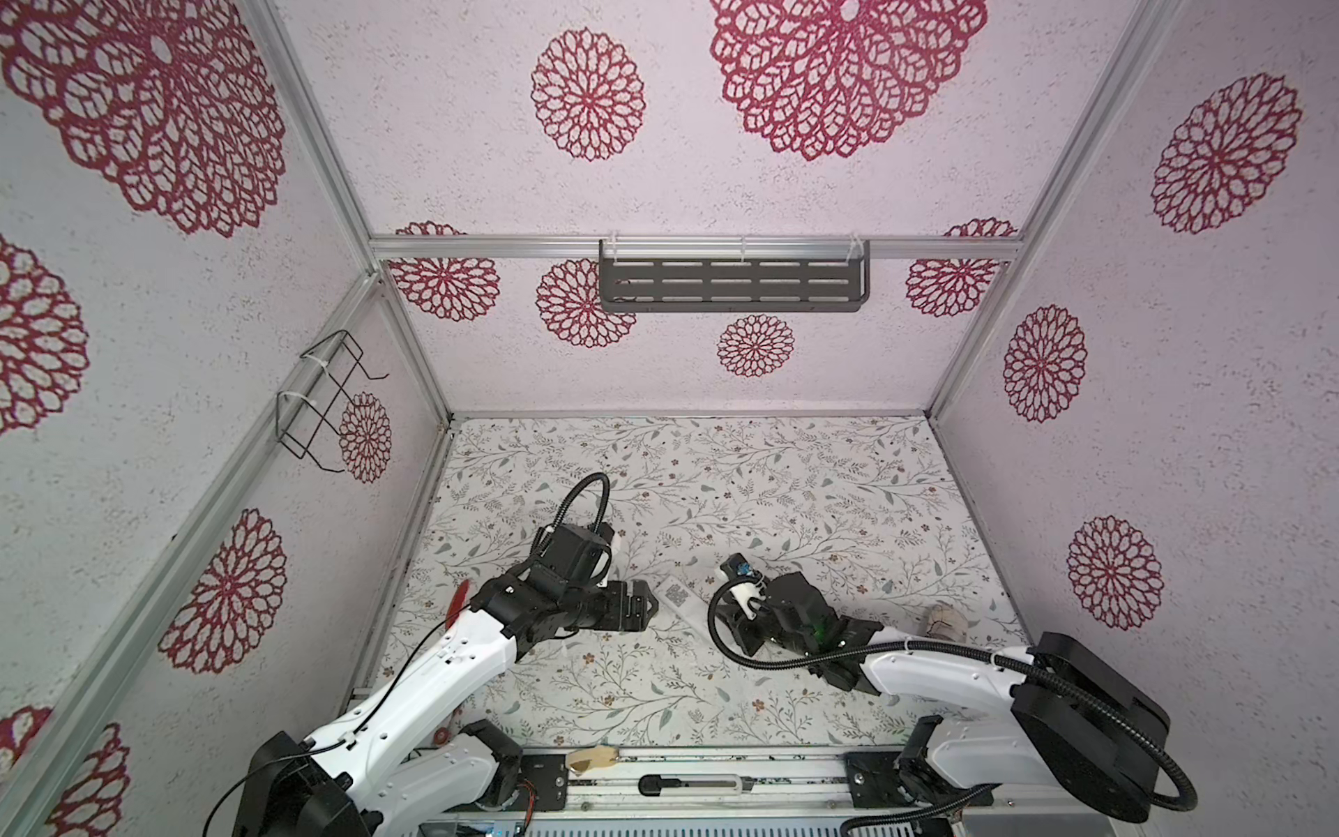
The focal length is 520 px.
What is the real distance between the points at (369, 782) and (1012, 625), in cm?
98.1
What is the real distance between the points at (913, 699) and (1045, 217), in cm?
84.5
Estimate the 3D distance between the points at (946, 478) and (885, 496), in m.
0.157
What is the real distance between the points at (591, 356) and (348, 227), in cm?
49.2
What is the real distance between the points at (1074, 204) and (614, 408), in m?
0.951
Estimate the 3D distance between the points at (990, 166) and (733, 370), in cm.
58.3
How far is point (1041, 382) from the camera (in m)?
0.944
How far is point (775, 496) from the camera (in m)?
1.088
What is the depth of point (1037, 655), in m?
0.476
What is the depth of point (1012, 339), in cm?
102.1
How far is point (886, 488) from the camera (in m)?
1.105
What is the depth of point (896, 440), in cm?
119.2
